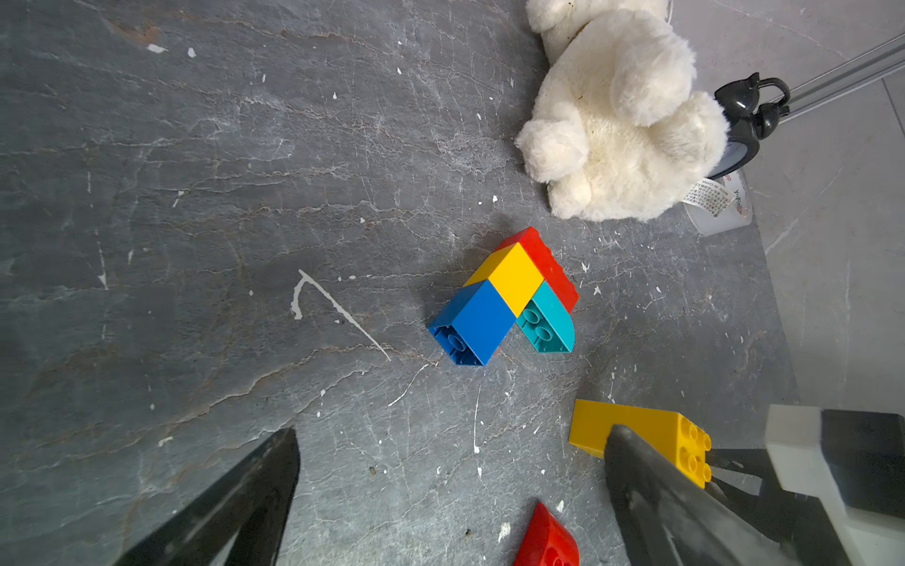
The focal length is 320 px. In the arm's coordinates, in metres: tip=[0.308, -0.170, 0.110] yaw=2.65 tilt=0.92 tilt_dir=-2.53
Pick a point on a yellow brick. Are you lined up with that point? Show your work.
Yellow brick: pixel (670, 433)
Spot straight below the gripper: (362, 418)
Gap right in the image ≈ 0.168 m
Gap up in the image ≈ -0.010 m
Image right, in the arm's axes = (cos(yaw), sin(yaw)) = (cos(2.65), sin(2.65)) = (-0.882, 0.472)
Image up, in the arm's axes = (-sin(yaw), cos(yaw)) = (-0.472, -0.882)
Move = gap right × image right + gap up × image up = 0.168 × (-0.882, 0.472) + (-0.010) × (-0.472, -0.882) = (-0.143, 0.088) m
Goal = tip + move = (0.308, -0.170) + (-0.143, 0.088) = (0.165, -0.082) m
Length of the move = √((-0.143)² + 0.088²) = 0.168 m
Lined up (within 0.02 m)? 0.168 ≥ 0.02, so no
